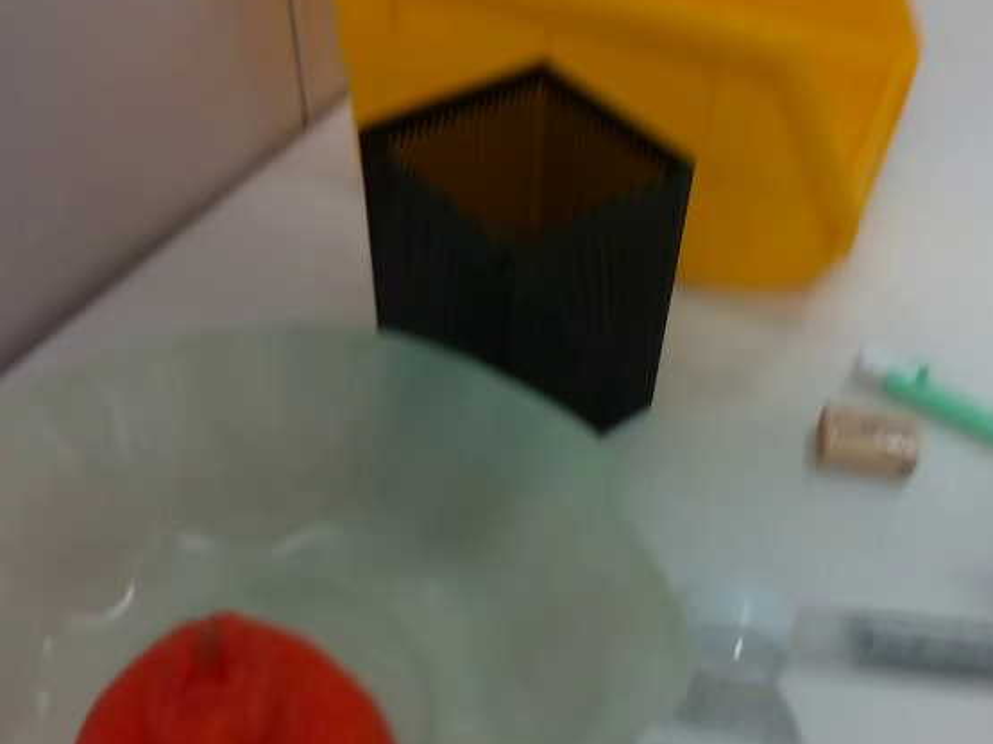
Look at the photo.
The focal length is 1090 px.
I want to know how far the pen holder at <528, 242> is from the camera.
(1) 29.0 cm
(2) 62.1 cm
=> 1
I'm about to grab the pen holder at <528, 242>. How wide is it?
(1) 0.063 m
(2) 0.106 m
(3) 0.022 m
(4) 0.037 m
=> 2
